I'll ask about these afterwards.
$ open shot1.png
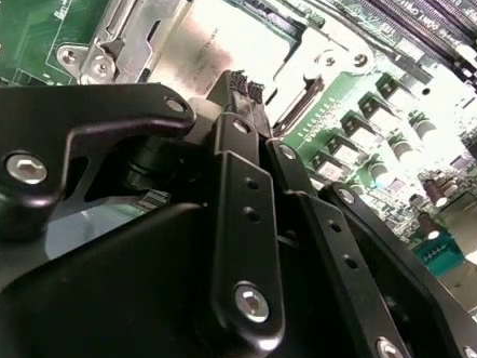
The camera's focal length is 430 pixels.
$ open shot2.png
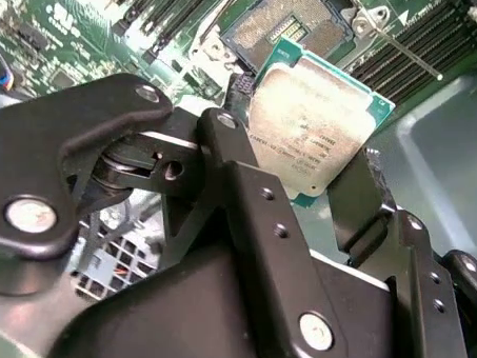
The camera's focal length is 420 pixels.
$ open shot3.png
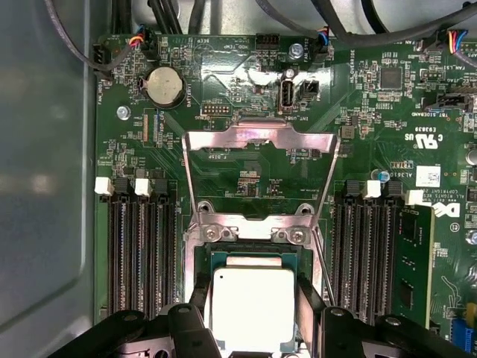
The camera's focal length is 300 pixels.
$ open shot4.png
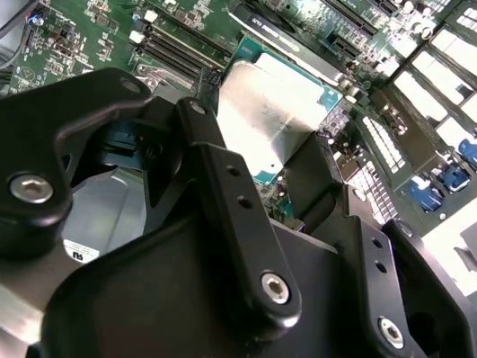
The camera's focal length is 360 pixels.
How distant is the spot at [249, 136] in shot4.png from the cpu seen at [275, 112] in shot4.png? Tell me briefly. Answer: roughly 1.6 centimeters
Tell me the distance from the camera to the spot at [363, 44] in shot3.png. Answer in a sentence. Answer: I'd say 14.9 centimeters.
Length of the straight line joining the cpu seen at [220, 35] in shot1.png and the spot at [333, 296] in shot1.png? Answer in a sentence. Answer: It's about 10.0 centimeters.
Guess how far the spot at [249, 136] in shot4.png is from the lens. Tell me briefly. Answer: Somewhere near 15.5 centimeters.
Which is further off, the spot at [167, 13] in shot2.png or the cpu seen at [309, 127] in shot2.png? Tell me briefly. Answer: The spot at [167, 13] in shot2.png.
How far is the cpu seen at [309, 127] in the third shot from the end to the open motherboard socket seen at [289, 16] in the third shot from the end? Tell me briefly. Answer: About 11.7 centimeters.
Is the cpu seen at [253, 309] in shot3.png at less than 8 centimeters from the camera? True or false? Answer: false
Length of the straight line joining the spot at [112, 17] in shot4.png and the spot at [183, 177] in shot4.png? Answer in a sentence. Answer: It comes to 24.1 centimeters.
